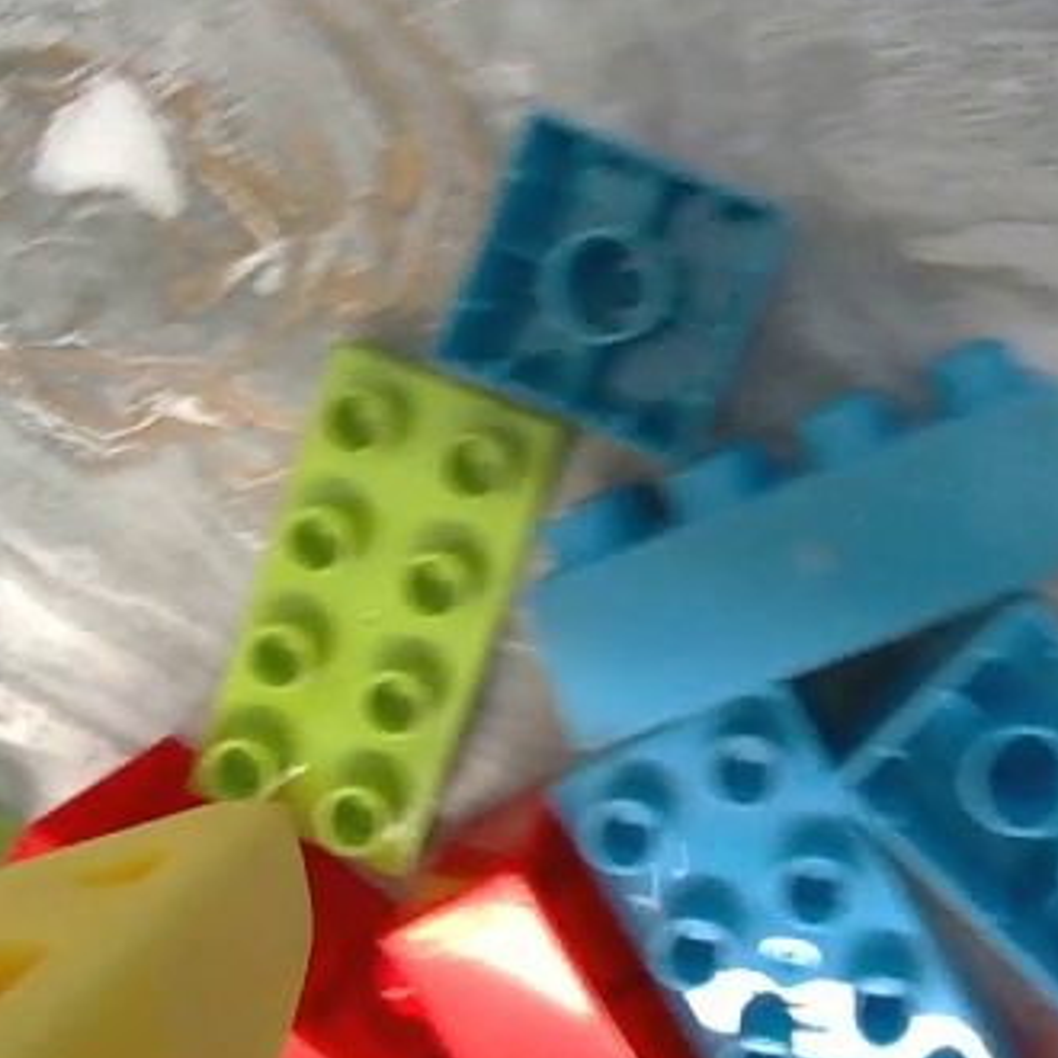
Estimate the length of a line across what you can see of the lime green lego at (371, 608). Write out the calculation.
Physical size ≈ 3.1 cm
Edges: (261, 570), (488, 650)
Apparent size = √((488 − 261)² + (650 − 570)²) = 241 px
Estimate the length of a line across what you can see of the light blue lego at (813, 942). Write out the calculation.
Physical size ≈ 3.1 cm
Edges: (683, 1023), (901, 888)
Apparent size = √((901 − 683)² + (1023 − 888)²) = 256 px
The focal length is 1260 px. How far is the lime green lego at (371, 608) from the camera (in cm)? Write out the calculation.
Depth = focal length × physical size ÷ apparent size = 1260 × 3.1 ÷ 241 = 16.2 cm
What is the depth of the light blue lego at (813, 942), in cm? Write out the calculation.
Depth = focal length × physical size ÷ apparent size = 1260 × 3.1 ÷ 256 = 15.3 cm
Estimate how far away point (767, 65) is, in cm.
16.2
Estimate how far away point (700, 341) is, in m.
0.146
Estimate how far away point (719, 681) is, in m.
0.134
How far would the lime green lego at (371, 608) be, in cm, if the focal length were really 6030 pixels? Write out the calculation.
Depth = focal length × physical size ÷ apparent size = 6030 × 3.1 ÷ 241 = 77.6 cm
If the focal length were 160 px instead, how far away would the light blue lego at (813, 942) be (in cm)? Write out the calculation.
Depth = focal length × physical size ÷ apparent size = 160 × 3.1 ÷ 256 = 1.9 cm
